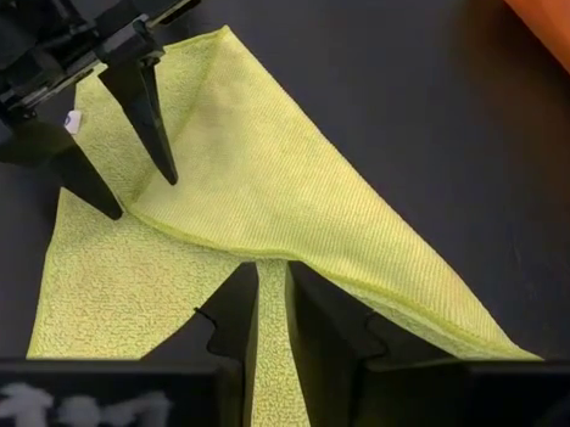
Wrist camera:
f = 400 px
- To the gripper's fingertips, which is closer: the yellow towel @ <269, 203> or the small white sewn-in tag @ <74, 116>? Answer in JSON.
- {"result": "yellow towel"}
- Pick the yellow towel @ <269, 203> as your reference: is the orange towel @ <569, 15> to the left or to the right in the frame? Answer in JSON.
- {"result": "right"}
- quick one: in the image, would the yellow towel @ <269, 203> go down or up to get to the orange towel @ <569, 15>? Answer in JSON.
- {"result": "up"}
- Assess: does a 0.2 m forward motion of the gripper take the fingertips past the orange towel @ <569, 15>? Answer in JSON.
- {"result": true}
